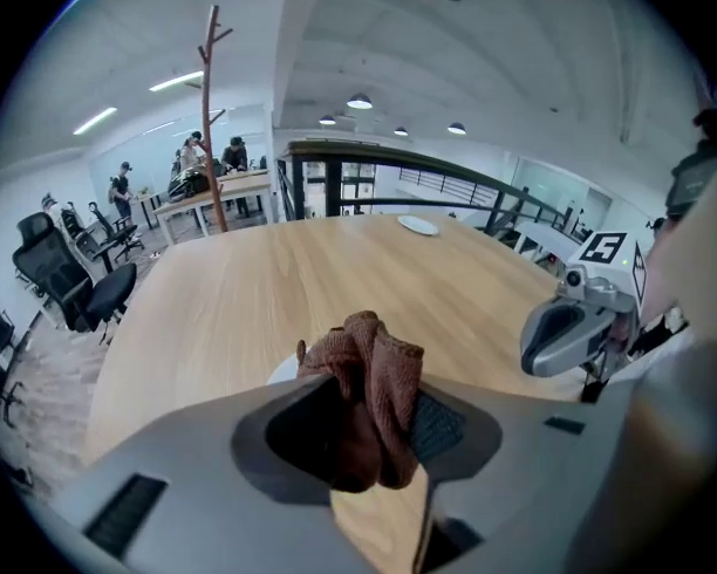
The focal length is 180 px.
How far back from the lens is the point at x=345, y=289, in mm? 316 mm
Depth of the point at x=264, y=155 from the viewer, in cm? 352.6 cm
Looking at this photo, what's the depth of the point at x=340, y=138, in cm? 426.3 cm
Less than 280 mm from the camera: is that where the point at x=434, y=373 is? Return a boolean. true
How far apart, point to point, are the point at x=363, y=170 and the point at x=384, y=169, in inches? 28.8 in
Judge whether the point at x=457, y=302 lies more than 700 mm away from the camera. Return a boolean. false
